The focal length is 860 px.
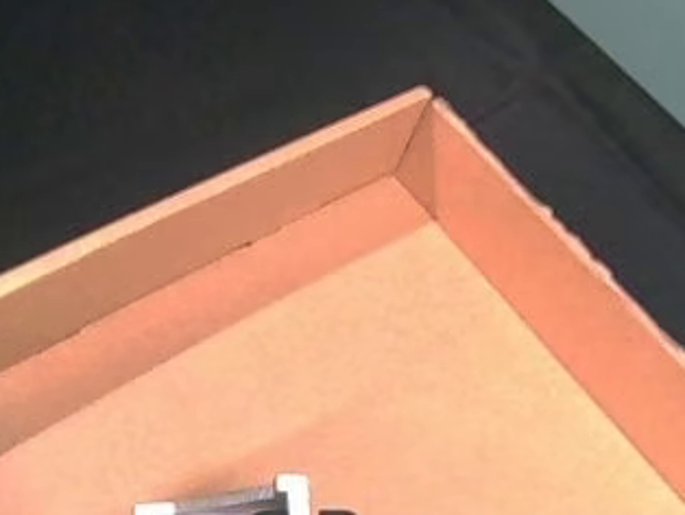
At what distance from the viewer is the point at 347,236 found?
0.970 ft

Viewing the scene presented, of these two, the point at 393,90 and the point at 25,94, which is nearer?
the point at 25,94

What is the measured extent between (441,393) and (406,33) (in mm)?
162

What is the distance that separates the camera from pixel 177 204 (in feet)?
0.781

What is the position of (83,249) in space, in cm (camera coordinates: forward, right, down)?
(22.2, -6.9, -0.2)

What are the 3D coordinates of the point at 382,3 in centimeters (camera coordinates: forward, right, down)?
(36.9, 1.7, -10.9)

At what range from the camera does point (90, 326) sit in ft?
0.820

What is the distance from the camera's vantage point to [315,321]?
275 millimetres

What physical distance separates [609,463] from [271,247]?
126 millimetres

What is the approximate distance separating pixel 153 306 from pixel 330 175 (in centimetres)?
7.2

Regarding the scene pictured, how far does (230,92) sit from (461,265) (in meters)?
0.106

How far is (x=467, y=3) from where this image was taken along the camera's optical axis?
38.3 centimetres

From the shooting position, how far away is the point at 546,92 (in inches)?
14.42

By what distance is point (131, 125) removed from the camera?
297 millimetres

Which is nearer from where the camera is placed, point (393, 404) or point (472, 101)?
point (393, 404)

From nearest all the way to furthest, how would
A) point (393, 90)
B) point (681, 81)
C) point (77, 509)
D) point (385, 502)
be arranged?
point (77, 509) → point (385, 502) → point (393, 90) → point (681, 81)

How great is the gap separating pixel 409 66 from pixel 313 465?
6.93 inches

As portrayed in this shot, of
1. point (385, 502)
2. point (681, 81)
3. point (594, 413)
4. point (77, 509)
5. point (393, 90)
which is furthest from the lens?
point (681, 81)

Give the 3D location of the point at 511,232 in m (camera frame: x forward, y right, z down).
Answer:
(0.286, 0.054, -0.008)

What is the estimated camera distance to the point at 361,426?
0.260m

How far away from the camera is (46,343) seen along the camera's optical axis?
0.790 feet

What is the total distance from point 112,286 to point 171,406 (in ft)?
0.127

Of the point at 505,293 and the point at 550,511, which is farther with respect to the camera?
the point at 505,293
